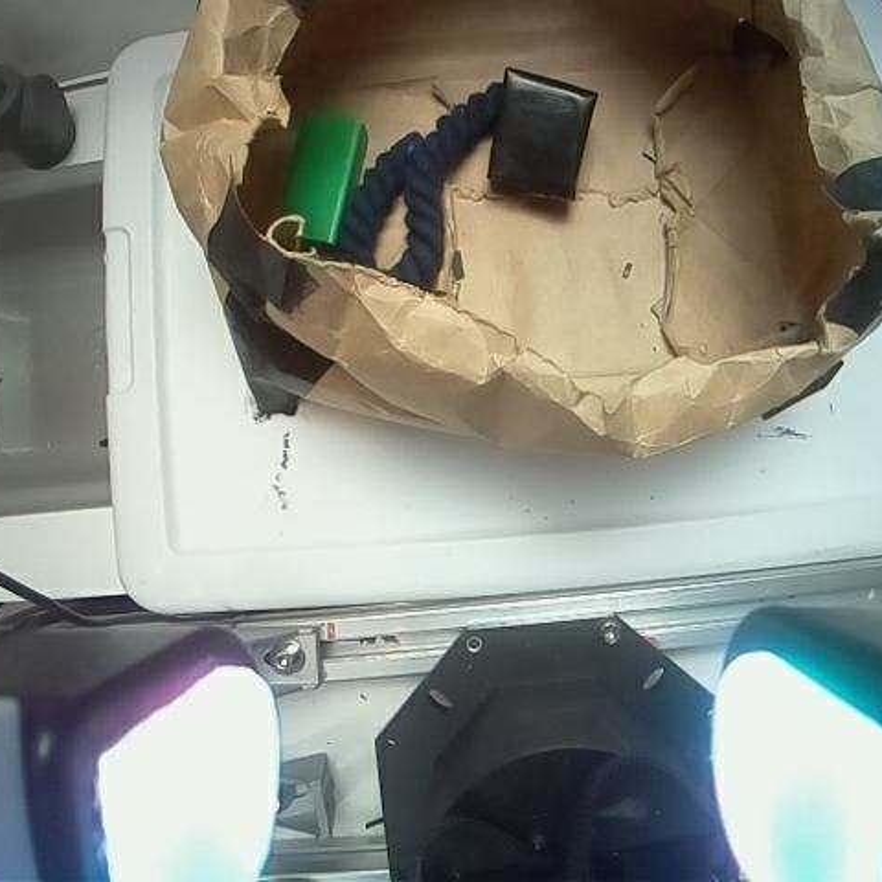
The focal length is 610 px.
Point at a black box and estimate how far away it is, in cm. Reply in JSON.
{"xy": [541, 131], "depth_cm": 26.5}
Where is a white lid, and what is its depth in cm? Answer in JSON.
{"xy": [522, 517], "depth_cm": 28.1}
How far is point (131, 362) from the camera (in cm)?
28.5
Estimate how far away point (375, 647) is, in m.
0.28
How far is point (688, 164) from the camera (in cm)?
28.7
